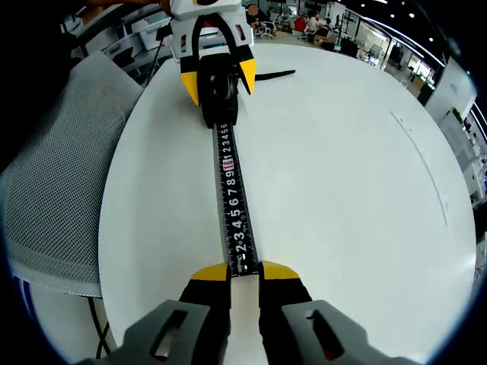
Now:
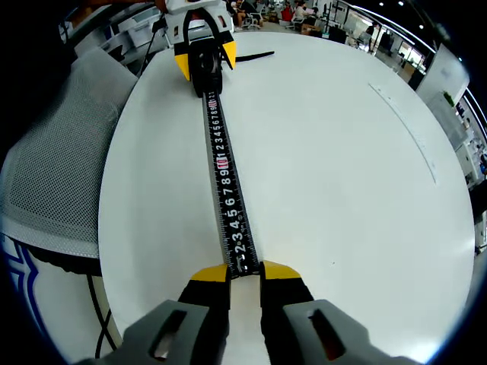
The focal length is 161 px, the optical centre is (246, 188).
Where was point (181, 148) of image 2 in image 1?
[187, 197]
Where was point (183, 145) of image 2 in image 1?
[190, 193]
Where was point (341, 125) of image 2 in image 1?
[367, 173]
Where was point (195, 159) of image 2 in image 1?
[204, 215]
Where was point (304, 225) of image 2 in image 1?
[318, 295]
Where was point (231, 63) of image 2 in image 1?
[249, 86]
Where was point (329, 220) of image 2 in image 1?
[342, 288]
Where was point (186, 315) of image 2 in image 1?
on the gripper
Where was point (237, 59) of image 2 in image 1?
[255, 80]
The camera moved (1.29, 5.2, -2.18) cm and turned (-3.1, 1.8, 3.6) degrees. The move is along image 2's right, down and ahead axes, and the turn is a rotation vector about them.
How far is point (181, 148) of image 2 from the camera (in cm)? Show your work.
In image 1: (187, 197)
Lens distortion: too large to triangulate
Depth by eye: about 17.5 cm
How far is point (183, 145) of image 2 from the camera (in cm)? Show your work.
In image 1: (190, 193)
Lens distortion: too large to triangulate
Depth by eye: about 17.7 cm
